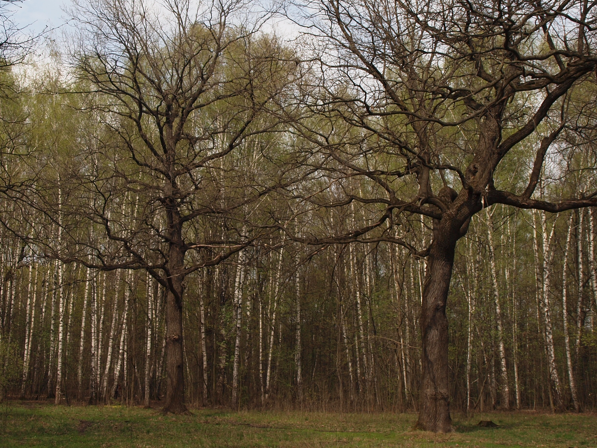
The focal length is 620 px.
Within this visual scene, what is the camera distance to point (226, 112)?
18030 millimetres

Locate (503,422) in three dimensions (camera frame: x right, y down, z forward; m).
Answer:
(4.91, 4.72, 15.52)

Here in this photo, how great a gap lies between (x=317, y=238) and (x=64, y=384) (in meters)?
18.1

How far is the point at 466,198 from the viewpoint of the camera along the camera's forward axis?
1117 centimetres

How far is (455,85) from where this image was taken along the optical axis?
11954 mm

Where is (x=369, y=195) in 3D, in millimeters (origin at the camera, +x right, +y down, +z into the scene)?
(2412, -999, 21224)

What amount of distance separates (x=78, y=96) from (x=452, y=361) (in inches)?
644

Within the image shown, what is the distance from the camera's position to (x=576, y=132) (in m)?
9.71

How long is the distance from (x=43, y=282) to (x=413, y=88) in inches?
568

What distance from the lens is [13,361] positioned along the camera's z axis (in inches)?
545

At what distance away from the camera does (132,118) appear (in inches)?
614

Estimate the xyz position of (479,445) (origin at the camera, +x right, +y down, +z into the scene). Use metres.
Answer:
(2.85, 3.45, 10.19)

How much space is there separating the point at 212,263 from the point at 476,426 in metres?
6.79

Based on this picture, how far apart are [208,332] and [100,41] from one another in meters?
11.5

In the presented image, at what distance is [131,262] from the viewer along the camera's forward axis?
1456 cm

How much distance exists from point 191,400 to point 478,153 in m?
15.8

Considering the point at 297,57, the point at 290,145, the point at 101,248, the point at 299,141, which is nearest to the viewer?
the point at 297,57

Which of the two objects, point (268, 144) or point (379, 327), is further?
point (379, 327)

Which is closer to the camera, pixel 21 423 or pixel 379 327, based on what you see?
pixel 21 423

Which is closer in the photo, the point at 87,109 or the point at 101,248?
the point at 87,109

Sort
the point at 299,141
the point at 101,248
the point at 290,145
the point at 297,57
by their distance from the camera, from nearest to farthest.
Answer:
the point at 297,57 < the point at 299,141 < the point at 290,145 < the point at 101,248

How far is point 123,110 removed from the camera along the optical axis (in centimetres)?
1994

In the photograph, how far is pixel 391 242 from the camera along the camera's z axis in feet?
55.8
